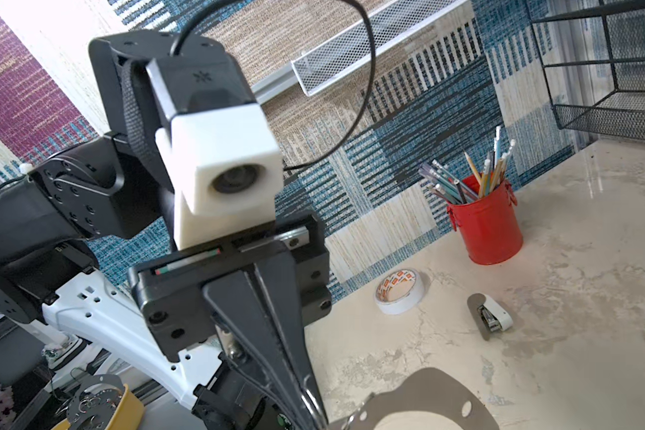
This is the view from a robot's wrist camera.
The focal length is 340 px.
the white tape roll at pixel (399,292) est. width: 8 centimeters
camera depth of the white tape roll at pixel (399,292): 59 centimeters
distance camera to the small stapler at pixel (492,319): 45 centimeters
